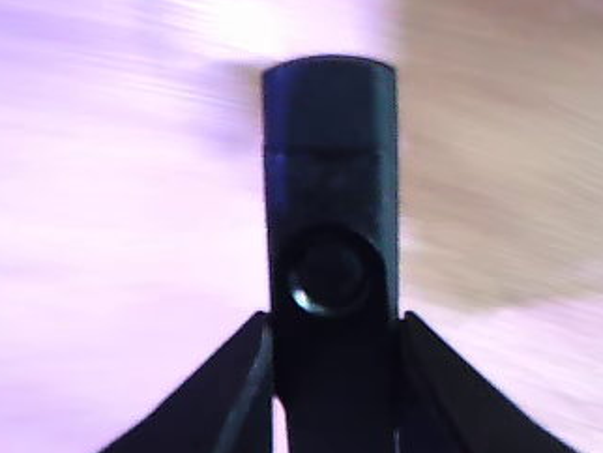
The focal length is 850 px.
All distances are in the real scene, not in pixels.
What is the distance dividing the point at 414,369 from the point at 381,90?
40 millimetres

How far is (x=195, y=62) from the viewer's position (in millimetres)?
166

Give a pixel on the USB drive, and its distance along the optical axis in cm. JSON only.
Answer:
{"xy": [332, 270], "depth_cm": 12.9}

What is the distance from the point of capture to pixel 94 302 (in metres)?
0.197

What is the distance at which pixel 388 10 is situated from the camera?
0.154 meters

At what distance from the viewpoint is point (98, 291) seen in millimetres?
196

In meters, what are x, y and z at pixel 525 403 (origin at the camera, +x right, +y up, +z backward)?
(0.048, -0.037, -0.184)

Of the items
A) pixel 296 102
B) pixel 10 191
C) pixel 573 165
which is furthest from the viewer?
pixel 10 191

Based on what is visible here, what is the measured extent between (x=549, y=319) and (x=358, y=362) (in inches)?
2.43

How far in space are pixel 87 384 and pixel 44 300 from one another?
0.077 feet

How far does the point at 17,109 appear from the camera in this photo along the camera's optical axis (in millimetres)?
180

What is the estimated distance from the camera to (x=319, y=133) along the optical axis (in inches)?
4.92

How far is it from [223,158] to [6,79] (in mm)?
48

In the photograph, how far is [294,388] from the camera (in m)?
0.129

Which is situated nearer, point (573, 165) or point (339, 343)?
point (339, 343)

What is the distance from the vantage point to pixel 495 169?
6.42 inches

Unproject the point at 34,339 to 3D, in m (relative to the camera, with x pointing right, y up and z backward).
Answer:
(-0.063, -0.027, -0.206)

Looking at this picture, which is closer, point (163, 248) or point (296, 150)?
point (296, 150)
